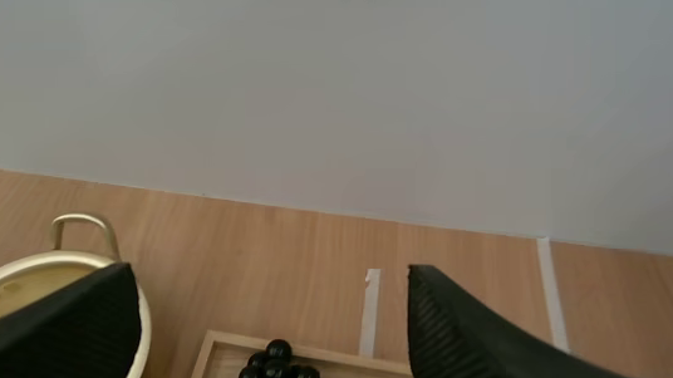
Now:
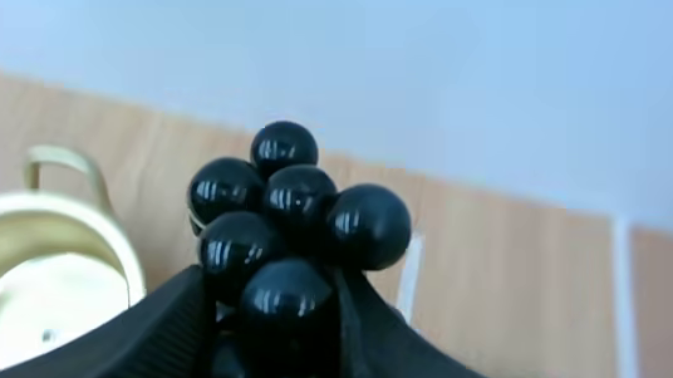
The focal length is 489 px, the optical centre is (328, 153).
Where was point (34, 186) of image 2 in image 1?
[57, 244]
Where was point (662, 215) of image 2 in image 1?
[571, 227]
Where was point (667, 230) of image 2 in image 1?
[581, 241]
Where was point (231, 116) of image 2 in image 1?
[214, 186]
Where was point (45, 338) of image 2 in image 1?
hidden
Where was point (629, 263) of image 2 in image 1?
[554, 270]
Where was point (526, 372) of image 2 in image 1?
hidden
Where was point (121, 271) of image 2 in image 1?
hidden
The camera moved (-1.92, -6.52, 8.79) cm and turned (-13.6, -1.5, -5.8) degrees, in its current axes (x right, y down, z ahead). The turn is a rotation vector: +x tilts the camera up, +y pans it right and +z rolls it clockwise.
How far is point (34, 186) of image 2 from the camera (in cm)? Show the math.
Match in image 1: (57, 244)
Lens distortion: small
With the camera's turn undone = (57, 244) rotated by (13.6, 1.5, 5.8) degrees = (74, 100)
Parallax in y = 100 − 186 = -86 px
Pixels from centre = 100 − 153 = -53 px
Depth = (focal length × move down − pixels from centre × move ahead) ÷ parallax = (489 × (-6.52) − (-53) × 8.79) ÷ (-86) = (-3188.28 − (-465.87)) ÷ (-86) = -2722.41 ÷ (-86) = 31.7 cm
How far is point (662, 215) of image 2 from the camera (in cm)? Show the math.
Match in image 1: (571, 227)
Lens distortion: small
With the camera's turn undone = (571, 227) rotated by (13.6, 1.5, 5.8) degrees = (581, 136)
Parallax in x = 581 − 662 = -81 px
Pixels from centre = 581 − 328 = 253 px
Depth = (focal length × move right − pixels from centre × move ahead) ÷ parallax = (489 × (-1.92) − 253 × 8.79) ÷ (-81) = (-938.88 − 2223.87) ÷ (-81) = -3162.75 ÷ (-81) = 39.0 cm
